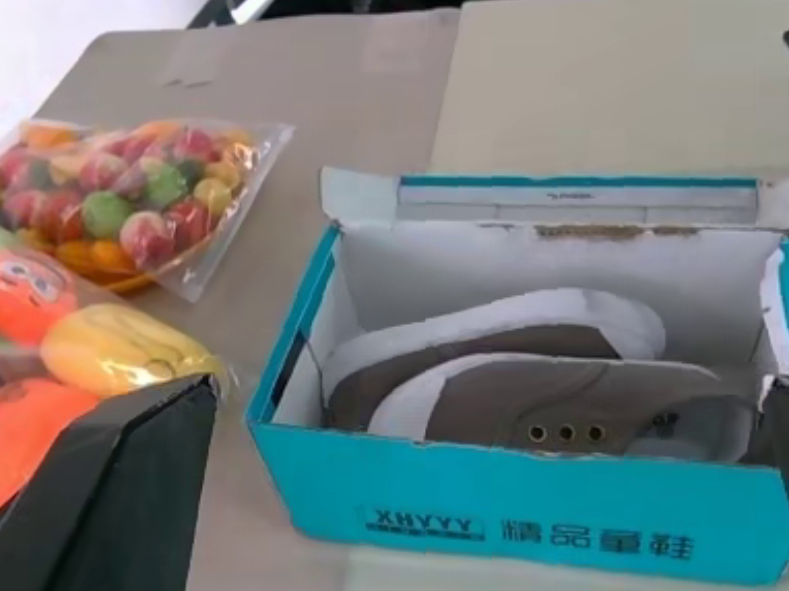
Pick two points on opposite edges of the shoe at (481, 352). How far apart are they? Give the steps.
True size ≈ 14.6 cm
Edge pixels: (325, 390), (652, 311)
Size in the image = √((652 - 325)² + (390 - 311)²) = 336 px
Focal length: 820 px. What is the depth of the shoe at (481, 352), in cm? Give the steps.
Depth = focal length · true size / size in the image = 820 · 14.6 / 336 = 35.6 cm
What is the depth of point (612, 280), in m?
0.374
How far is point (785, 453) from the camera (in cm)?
10.0
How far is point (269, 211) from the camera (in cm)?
55.4
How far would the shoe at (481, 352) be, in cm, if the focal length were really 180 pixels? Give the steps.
Depth = focal length · true size / size in the image = 180 · 14.6 / 336 = 7.8 cm
